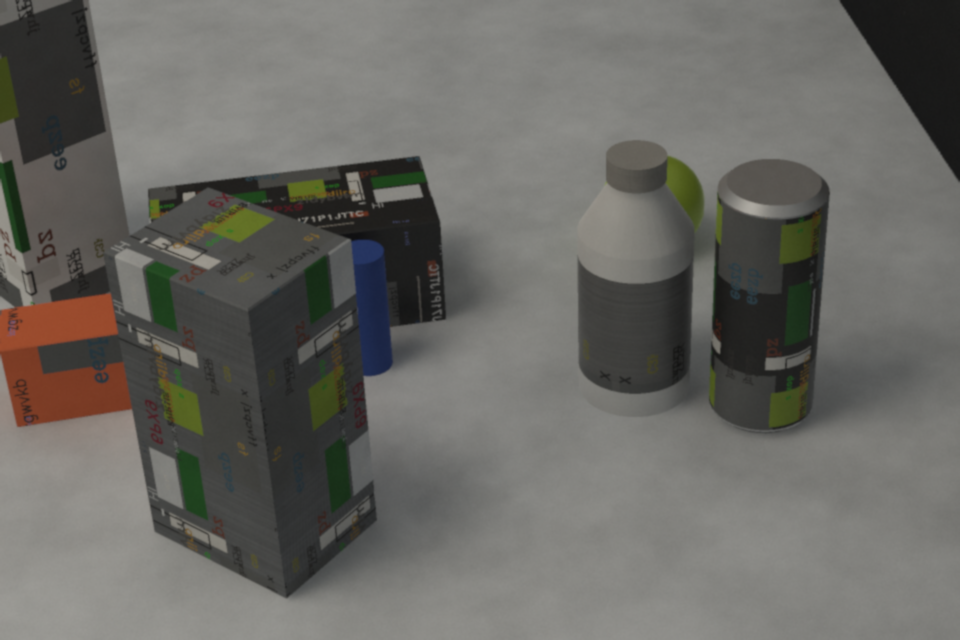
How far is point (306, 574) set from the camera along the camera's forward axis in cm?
83.1

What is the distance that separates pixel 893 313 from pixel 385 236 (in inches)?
11.22

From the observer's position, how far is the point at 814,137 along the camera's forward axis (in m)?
1.167

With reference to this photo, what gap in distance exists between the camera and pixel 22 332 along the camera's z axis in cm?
92.5

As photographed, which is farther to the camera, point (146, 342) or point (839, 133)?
point (839, 133)

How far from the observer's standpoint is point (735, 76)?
1244 millimetres

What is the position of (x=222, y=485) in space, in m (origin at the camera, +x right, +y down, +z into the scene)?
(-0.116, 0.075, 0.810)

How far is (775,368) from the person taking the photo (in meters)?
0.885

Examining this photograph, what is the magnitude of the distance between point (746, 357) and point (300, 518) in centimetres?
23.5

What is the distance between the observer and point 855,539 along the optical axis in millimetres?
843

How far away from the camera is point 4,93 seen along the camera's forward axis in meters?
0.944

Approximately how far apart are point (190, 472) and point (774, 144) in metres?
0.504

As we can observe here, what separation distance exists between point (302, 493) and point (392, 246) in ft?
0.681

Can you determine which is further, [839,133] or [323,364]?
[839,133]

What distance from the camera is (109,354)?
92.8 cm

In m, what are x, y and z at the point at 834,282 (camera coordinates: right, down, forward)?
(0.202, -0.021, 1.025)

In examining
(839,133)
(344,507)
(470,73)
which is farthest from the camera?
(470,73)
